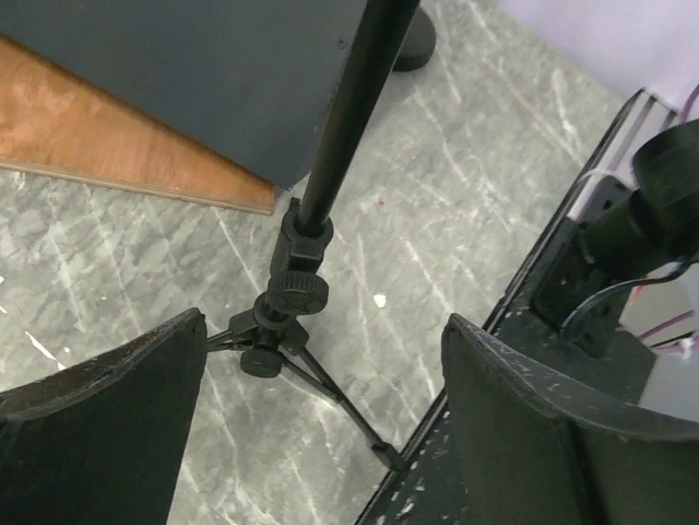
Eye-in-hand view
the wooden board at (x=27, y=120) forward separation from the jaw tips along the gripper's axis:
19.4cm
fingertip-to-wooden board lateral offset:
left: 21.1cm
